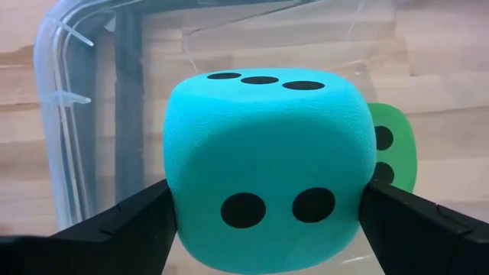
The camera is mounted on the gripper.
- From the camera's view, which of right or left makes the statement 'the teal die at [267, 168] lies to the ___ of the green die at [393, 149]' untrue?
= right
- Putting the teal die at [267, 168] into the spot the green die at [393, 149] currently occupies means moving it which way in the image, left or right?
= right
- A robot reported the green die at [393, 149] as the less distant object compared with the teal die at [267, 168]. Was that report accurate?
= no
- Switching sharp focus from the teal die at [267, 168] to the green die at [393, 149], should the focus distance move nearer or farther?
= farther
